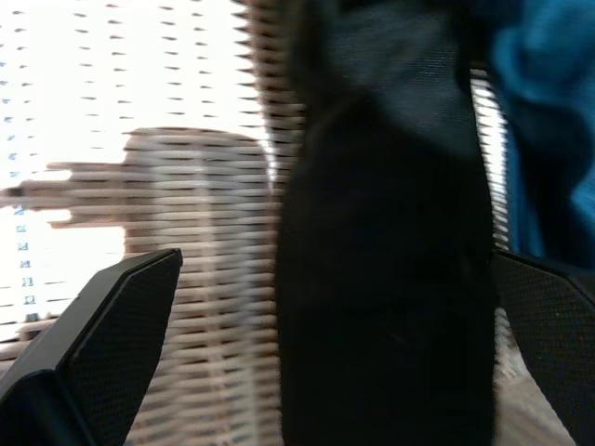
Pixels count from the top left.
**Question:** Point [502, 159] vs the black garment at pixel [381, 280]: how much deeper into the scene is the first? I need it in inches. Return JSON.
**Answer:** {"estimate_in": 1.3}

**Question:** Point [474, 279] vs point [49, 422]: how much deeper into the scene is the first? I need it in inches. Return JSON.
**Answer:** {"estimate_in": 4.7}

**Question:** Point [453, 313] vs point [128, 368]: how much deeper into the scene is the first? I need it in inches. Return JSON.
**Answer:** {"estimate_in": 3.8}

